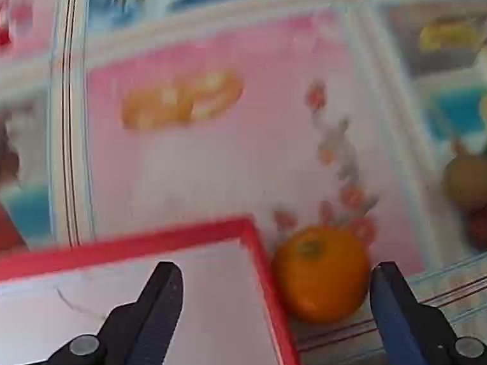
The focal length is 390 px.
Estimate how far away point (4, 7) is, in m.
0.18
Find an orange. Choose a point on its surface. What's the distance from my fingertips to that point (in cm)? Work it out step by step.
Where the fingertips would meet: pixel (272, 274), depth ≈ 13.1 cm
Orange: pixel (321, 268), depth ≈ 11.6 cm
Ahead = object depth - fingertip depth = 11.6 - 13.1 = -1.5 cm
Right of the fingertips ≈ 1.5 cm
Down from the fingertips ≈ -0.6 cm
Straight-line distance = √(ahead² + right² + down²) = √((-1.5)² + 1.5² + (-0.6)²) = 2.2 cm
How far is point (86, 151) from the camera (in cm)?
15.5
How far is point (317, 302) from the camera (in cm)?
11.4
